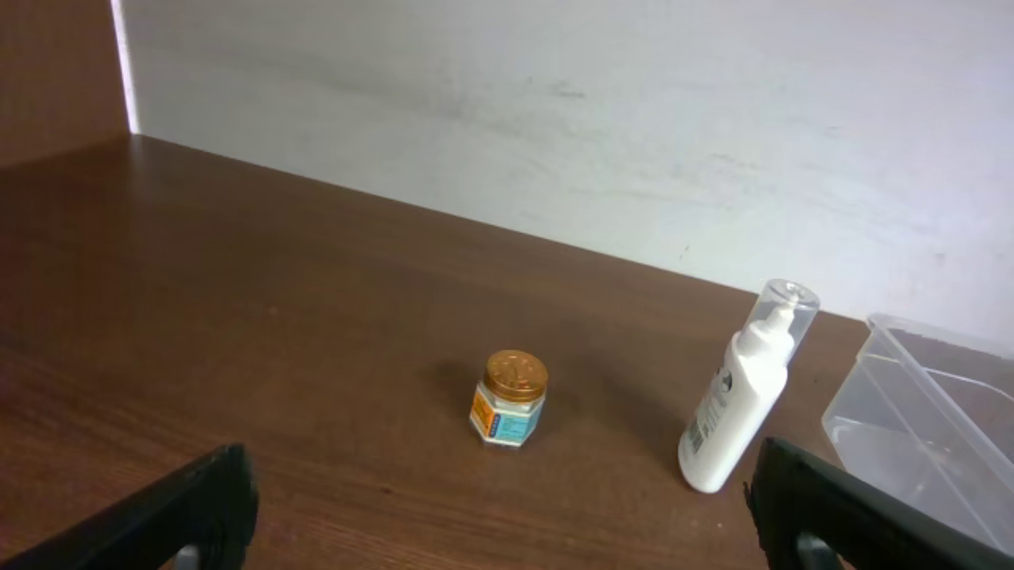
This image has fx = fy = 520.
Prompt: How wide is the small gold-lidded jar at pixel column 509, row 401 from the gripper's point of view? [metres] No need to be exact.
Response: I'd estimate 0.04 m.

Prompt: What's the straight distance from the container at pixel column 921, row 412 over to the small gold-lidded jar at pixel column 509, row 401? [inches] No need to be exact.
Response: They're about 10 in apart.

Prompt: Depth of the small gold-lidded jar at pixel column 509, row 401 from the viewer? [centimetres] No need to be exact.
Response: The small gold-lidded jar at pixel column 509, row 401 sits about 30 cm away.

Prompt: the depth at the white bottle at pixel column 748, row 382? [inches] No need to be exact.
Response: The camera is 11 in from the white bottle at pixel column 748, row 382.

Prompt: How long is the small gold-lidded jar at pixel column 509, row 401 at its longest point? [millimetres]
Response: About 58 mm, I think.

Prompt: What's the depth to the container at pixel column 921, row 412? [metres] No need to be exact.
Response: Close to 0.31 m.

